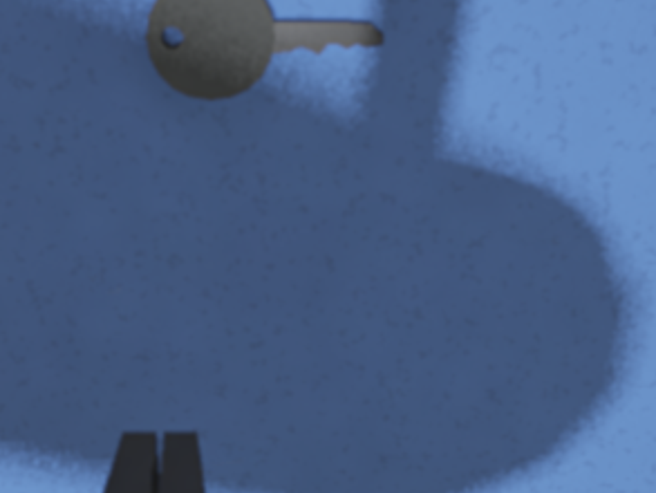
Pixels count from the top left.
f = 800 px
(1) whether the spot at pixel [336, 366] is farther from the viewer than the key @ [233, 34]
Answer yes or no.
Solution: yes
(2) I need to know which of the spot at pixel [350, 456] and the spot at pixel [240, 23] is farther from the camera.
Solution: the spot at pixel [350, 456]
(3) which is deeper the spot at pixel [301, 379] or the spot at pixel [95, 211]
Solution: the spot at pixel [301, 379]
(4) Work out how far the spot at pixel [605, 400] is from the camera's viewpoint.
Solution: about 19.6 cm
